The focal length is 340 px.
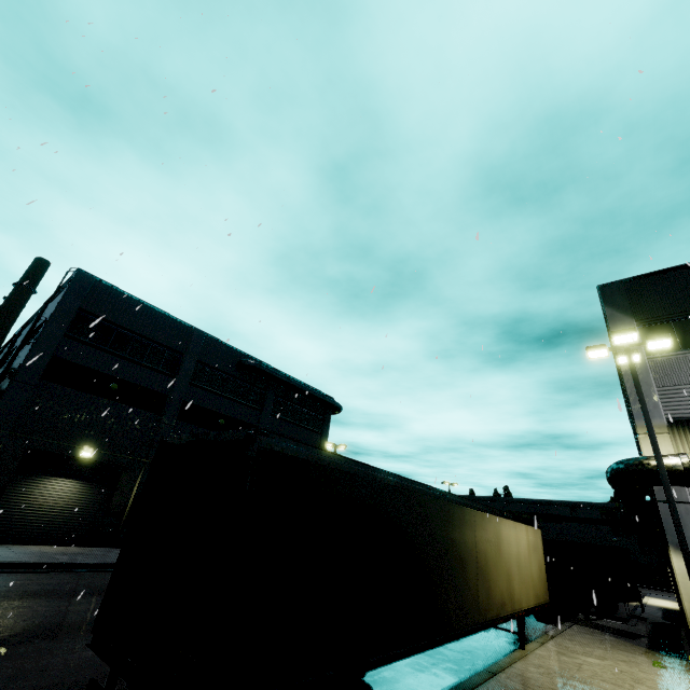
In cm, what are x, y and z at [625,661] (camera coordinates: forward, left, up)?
(1101, -896, -1010)

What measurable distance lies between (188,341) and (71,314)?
7.35 meters

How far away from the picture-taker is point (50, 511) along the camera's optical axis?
61.1ft

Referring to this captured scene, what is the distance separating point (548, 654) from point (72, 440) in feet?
78.7

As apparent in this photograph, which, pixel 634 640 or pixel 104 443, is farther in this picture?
pixel 104 443

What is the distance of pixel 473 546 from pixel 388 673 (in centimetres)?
363

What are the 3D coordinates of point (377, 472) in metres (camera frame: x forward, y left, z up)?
(6.38, -0.61, -2.36)

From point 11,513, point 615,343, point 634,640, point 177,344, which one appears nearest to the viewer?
point 615,343

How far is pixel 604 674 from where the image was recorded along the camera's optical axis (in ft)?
31.2

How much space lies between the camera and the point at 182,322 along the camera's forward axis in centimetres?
2631

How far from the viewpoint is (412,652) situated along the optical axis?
5984 millimetres

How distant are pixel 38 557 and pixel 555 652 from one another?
20134mm

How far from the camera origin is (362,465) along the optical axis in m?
6.07

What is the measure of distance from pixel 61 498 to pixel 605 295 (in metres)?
30.6

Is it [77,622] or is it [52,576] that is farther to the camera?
[52,576]

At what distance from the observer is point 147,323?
2427 centimetres

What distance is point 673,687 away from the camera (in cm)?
921

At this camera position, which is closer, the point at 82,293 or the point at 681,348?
the point at 681,348

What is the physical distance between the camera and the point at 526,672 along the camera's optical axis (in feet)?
29.1

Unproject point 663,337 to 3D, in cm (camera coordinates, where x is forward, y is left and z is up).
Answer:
(1185, -1094, 24)

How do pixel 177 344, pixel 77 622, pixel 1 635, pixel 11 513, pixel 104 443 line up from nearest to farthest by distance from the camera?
pixel 1 635 < pixel 77 622 < pixel 11 513 < pixel 104 443 < pixel 177 344

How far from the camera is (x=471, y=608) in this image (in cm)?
812

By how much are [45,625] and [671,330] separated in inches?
940
